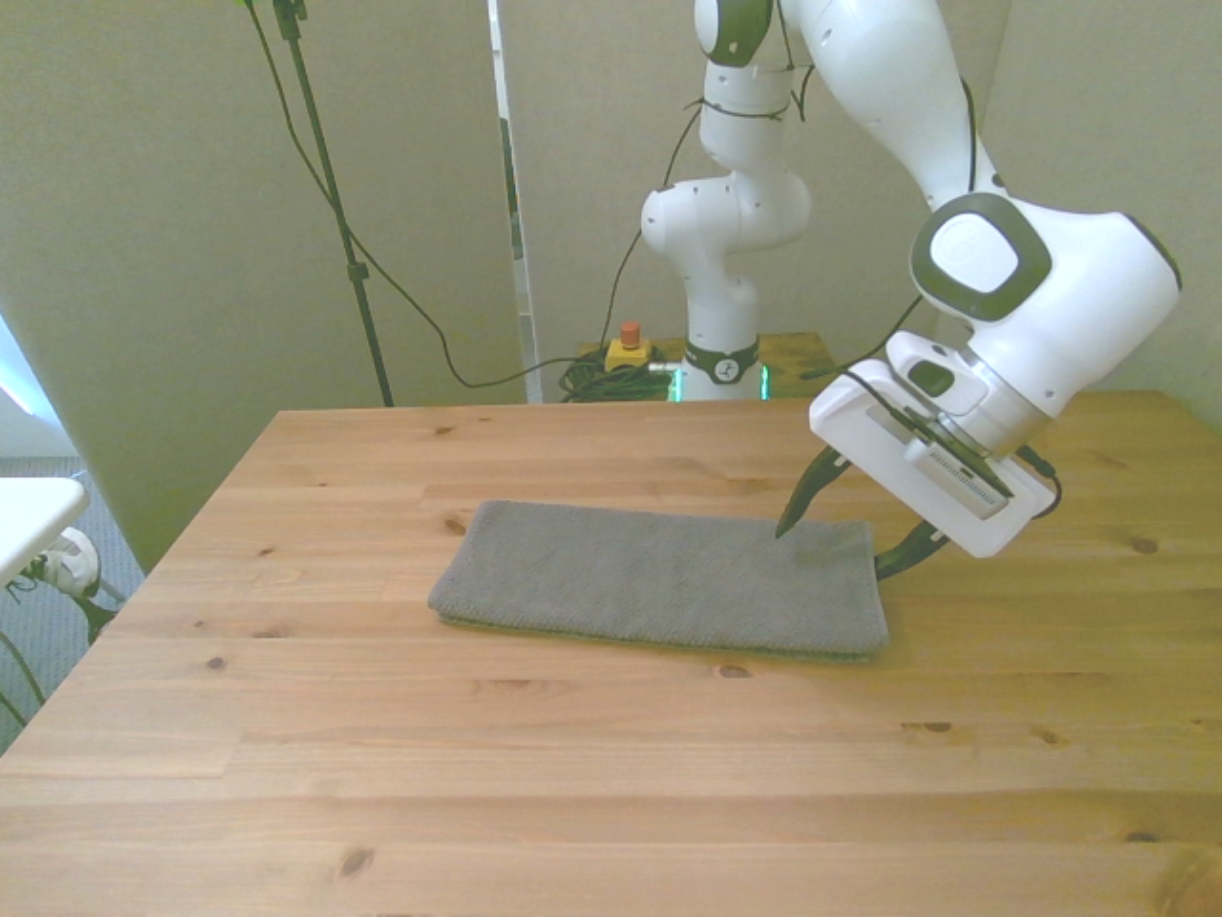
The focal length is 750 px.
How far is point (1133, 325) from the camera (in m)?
0.51
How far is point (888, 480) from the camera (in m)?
0.62
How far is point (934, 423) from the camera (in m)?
0.59
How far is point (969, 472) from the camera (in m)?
0.60
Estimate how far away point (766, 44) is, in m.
0.78
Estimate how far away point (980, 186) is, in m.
0.68
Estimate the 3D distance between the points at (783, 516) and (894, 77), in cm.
38.9
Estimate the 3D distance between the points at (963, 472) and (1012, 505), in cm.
4.7
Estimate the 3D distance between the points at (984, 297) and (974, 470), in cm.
13.9
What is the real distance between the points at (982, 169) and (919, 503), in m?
0.31
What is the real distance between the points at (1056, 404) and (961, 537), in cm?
13.4
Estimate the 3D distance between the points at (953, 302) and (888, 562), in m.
0.23
